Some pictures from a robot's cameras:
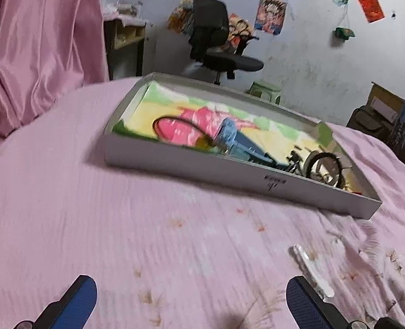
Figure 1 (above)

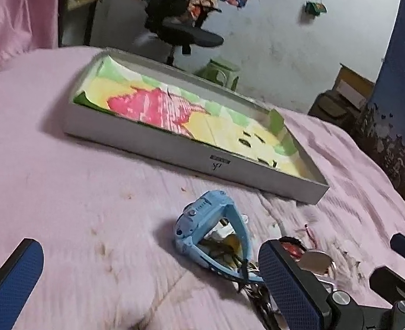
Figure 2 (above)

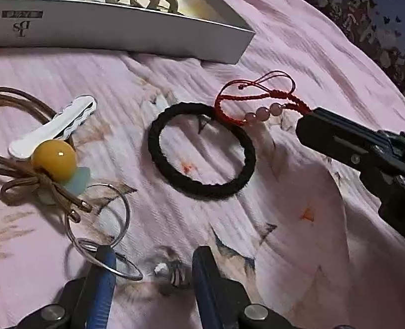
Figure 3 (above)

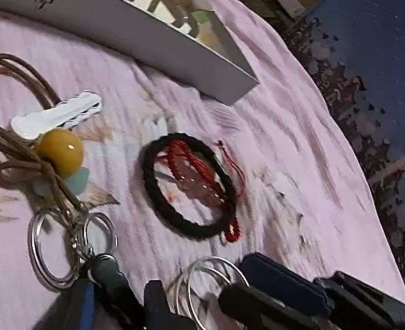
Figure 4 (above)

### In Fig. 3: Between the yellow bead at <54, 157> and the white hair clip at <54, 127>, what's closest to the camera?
yellow bead

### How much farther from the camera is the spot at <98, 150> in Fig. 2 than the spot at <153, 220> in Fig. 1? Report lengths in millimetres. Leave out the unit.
78

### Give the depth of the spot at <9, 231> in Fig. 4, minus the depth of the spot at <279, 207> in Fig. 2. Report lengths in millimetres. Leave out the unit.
-232

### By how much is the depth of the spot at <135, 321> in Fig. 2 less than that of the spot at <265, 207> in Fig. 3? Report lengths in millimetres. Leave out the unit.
29

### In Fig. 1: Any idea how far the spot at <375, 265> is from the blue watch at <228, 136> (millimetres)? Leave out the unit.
202

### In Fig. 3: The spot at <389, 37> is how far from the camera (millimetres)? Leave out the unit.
914

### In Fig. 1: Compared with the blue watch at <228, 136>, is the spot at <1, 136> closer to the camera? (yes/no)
no

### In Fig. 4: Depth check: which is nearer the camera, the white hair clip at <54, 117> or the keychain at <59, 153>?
keychain

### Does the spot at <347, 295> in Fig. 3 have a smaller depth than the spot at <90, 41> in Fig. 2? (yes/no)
yes

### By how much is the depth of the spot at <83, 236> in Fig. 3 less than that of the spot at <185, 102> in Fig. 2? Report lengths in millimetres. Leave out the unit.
329

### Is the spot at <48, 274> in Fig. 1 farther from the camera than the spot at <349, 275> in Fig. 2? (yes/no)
no

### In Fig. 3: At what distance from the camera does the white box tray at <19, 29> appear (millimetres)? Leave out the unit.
137

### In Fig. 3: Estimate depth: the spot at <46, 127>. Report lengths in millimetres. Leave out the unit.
122

